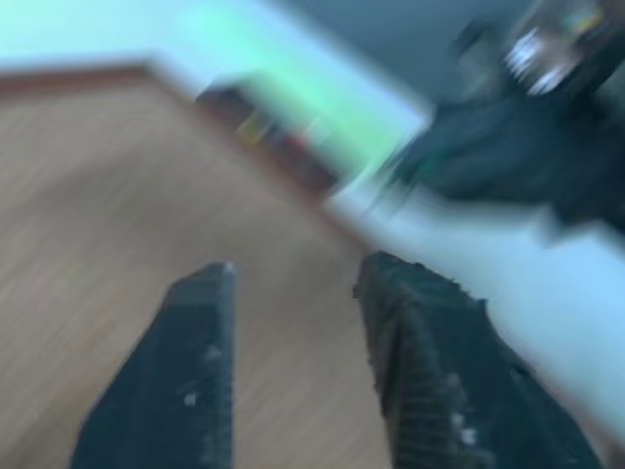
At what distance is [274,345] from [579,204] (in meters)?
0.110

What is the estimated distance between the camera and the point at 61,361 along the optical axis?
6.39 inches

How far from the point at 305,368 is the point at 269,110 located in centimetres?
20.8

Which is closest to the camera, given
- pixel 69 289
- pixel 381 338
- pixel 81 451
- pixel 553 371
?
pixel 81 451

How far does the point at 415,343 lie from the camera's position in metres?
0.073

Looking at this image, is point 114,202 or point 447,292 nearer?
point 447,292

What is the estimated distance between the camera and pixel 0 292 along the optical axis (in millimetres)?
169

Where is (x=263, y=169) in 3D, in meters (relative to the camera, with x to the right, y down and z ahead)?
(-0.025, -0.032, 0.318)

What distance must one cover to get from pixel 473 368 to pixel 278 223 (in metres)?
0.216

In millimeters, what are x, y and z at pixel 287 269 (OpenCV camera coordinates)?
(-10, 14, 256)

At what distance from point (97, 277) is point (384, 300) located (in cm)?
13.4

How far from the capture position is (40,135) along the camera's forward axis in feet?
0.780

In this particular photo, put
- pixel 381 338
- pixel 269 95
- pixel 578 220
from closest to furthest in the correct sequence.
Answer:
pixel 381 338 → pixel 578 220 → pixel 269 95

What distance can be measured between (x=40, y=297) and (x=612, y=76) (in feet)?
0.624

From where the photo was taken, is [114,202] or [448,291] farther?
[114,202]

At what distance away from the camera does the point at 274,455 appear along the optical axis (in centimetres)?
17.7

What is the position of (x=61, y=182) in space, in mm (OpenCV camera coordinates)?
(-90, -18, 222)

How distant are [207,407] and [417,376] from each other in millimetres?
23

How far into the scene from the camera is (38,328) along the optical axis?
0.547 feet

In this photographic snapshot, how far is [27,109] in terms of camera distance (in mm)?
246

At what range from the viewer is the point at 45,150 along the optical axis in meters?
0.232

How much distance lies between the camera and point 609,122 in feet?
0.707

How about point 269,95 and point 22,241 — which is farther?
point 269,95
